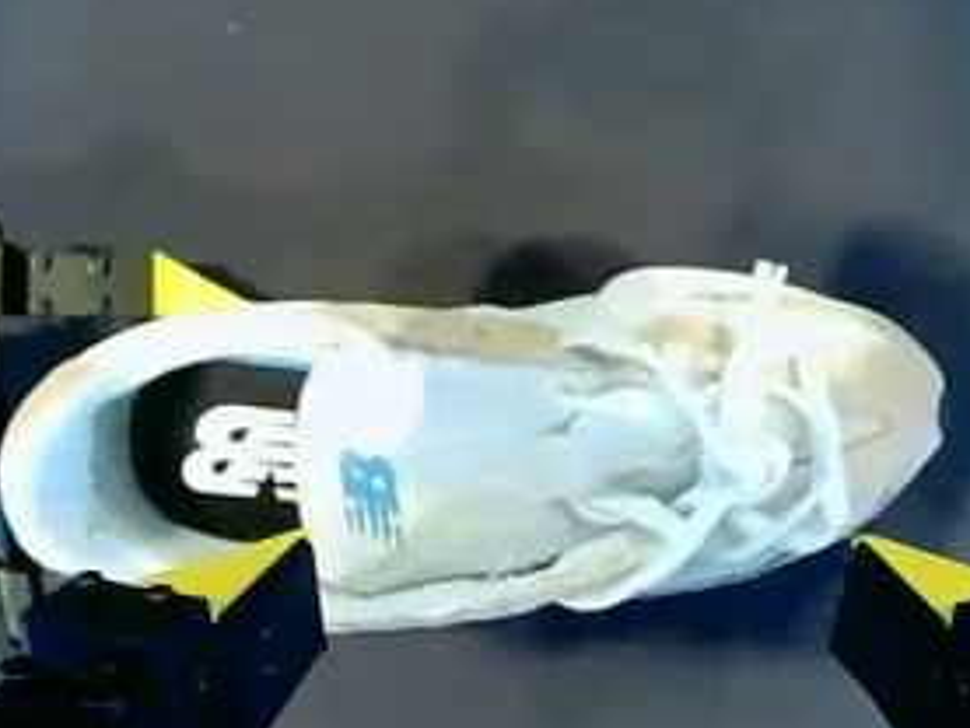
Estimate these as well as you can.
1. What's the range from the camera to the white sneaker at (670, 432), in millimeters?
172 mm.
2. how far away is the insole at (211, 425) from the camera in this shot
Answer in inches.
8.0 in.
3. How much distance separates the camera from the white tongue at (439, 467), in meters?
0.166 m.
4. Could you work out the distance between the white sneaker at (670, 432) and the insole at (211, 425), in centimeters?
13.9 cm.
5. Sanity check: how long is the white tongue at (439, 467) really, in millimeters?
95 mm.
